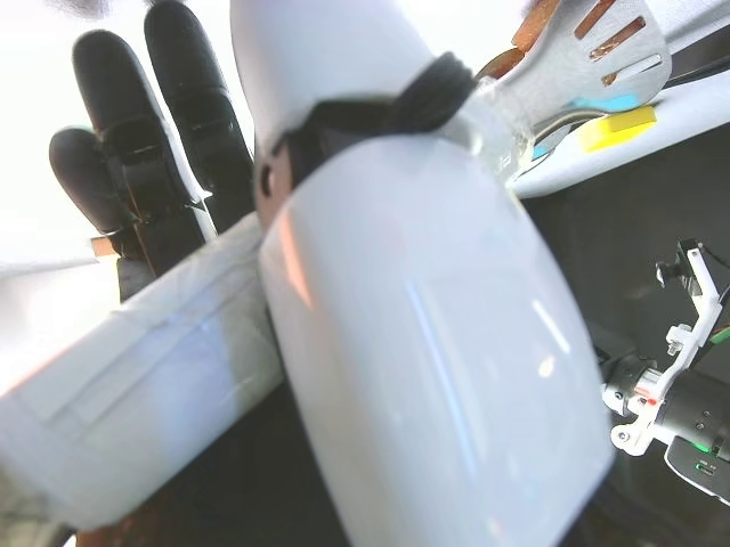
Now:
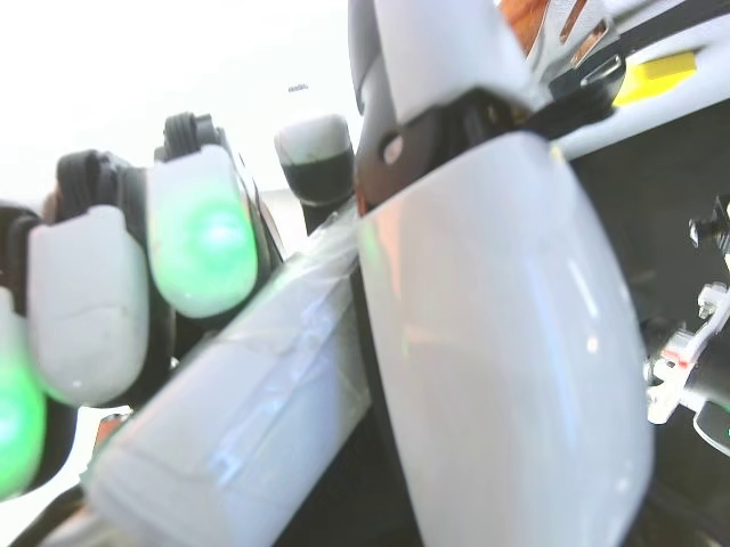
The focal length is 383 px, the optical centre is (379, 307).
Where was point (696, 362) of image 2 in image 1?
[664, 399]
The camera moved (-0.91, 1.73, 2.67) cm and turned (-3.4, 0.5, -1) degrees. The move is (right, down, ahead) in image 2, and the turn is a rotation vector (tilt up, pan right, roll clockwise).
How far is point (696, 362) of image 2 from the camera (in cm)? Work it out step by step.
In image 1: (664, 399)
Lens distortion: too large to triangulate
Depth by eye ≈ 26.6 cm
